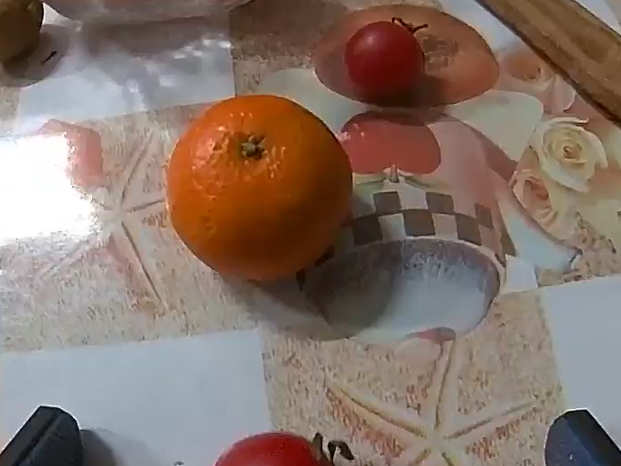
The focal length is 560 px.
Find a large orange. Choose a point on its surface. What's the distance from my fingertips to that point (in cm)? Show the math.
Where the fingertips would meet: at (309, 398), depth ~ 13.1 cm
Large orange: at (257, 176), depth ~ 10.1 cm
Forward = object depth - fingertip depth = 10.1 - 13.1 = -3.0 cm
Right of the fingertips ~ -1.0 cm
Down from the fingertips ~ -4.9 cm
Distance = sqrt(forward**2 + right**2 + down**2) = sqrt((-3.0)**2 + (-1.0)**2 + (-4.9)**2) = 5.8 cm
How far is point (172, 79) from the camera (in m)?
0.148
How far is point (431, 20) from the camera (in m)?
0.157
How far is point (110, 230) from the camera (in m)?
0.130
